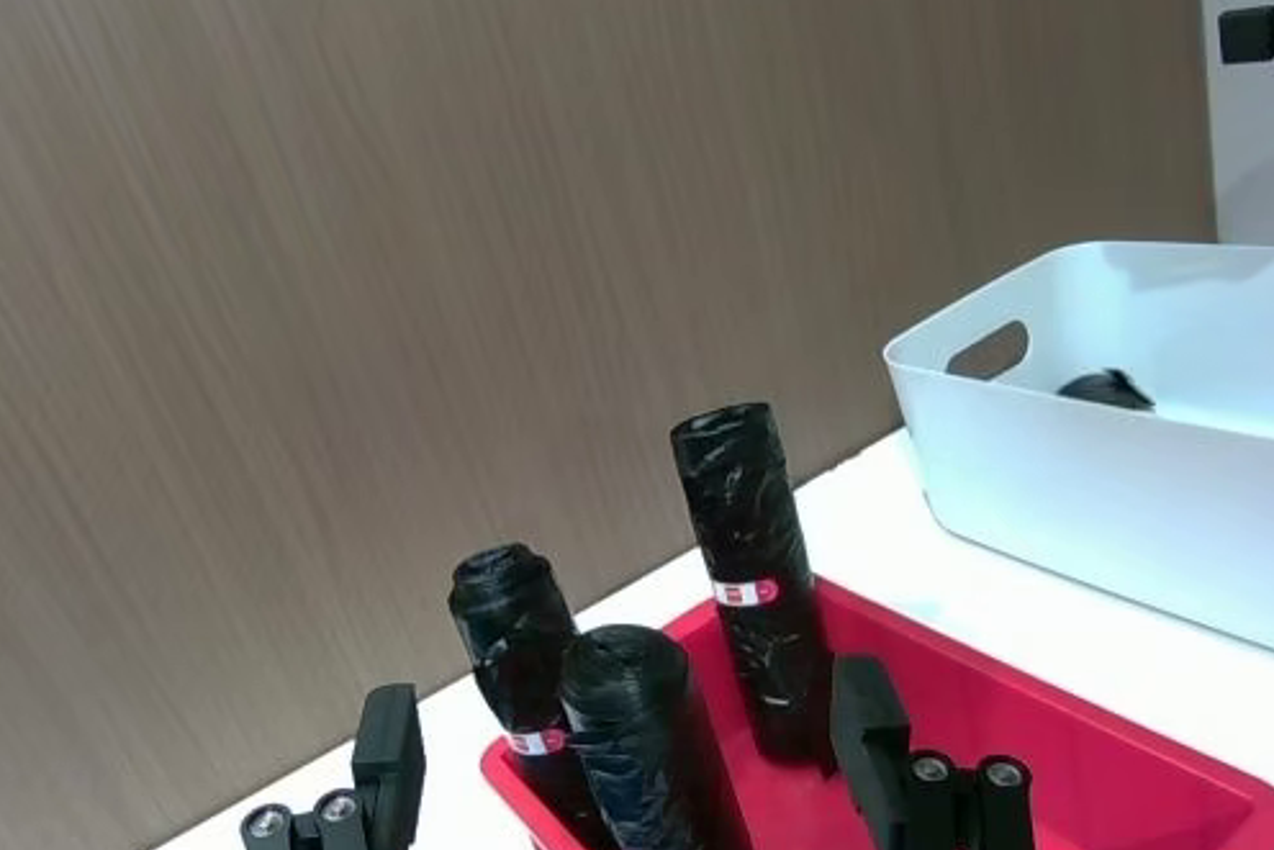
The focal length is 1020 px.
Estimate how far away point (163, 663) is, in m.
0.534
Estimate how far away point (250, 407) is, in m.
0.531
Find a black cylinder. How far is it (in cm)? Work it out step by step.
Location: (645, 743)
Endpoints: (597, 800), (721, 757)
Span in pixels = √((721 - 597)² + (800 - 757)²) = 131 px
Real span ≈ 4.0 cm
Distance from the camera = focal length · real span / span in pixels = 1020 · 4.0 / 131 = 31.1 cm
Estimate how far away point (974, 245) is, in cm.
74.1
